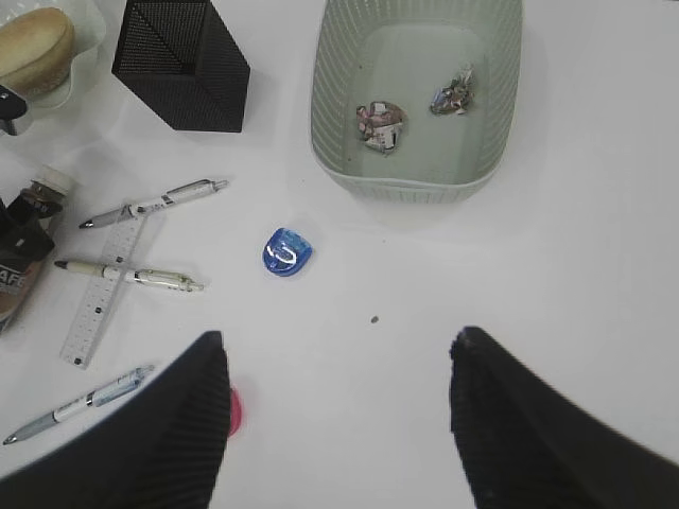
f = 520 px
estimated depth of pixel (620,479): 64 millimetres
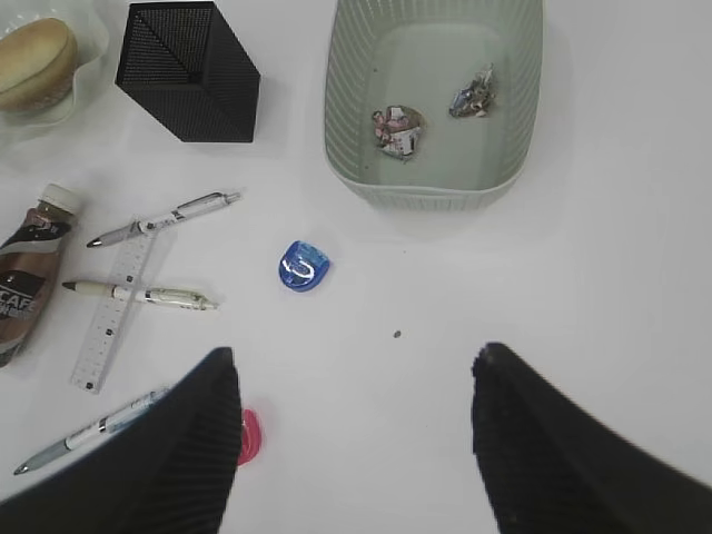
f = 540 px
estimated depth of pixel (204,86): 418 millimetres
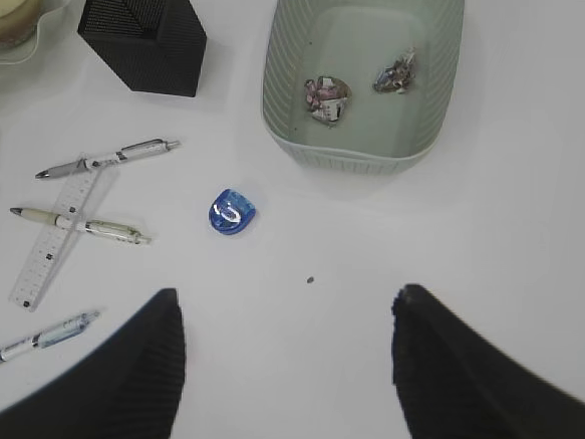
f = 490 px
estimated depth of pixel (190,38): 474 millimetres
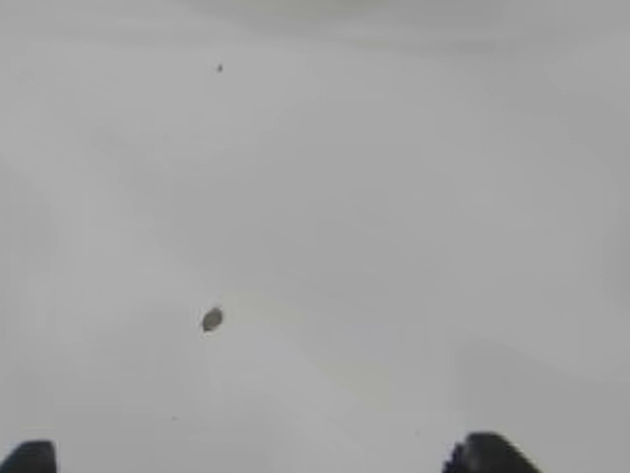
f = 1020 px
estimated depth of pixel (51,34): 278 millimetres
